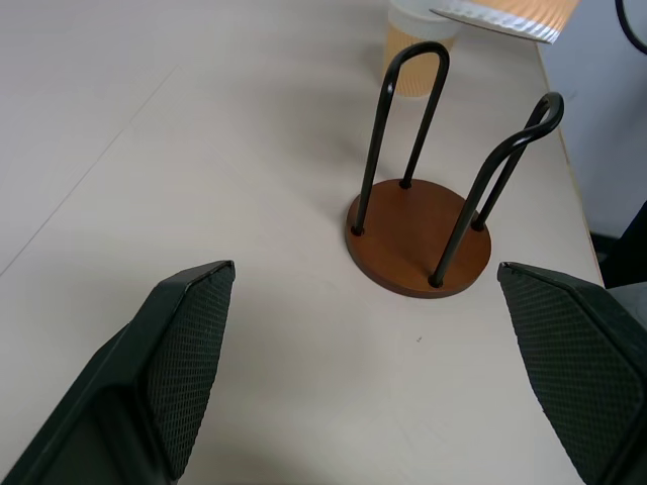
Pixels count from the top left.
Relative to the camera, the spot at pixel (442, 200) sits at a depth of 0.304 meters.
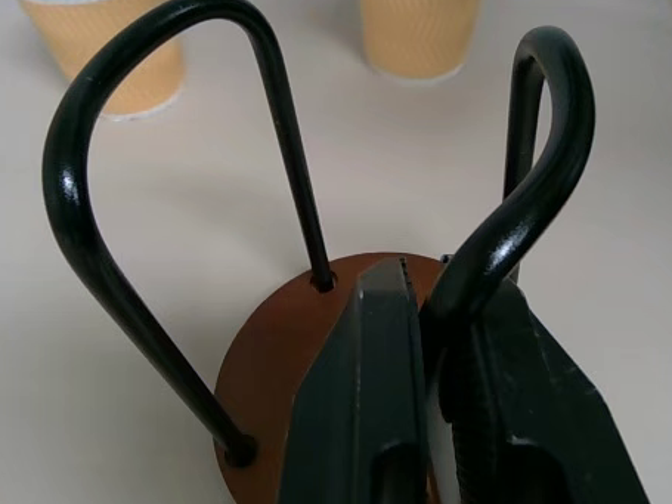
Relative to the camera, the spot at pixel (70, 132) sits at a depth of 0.090 meters.
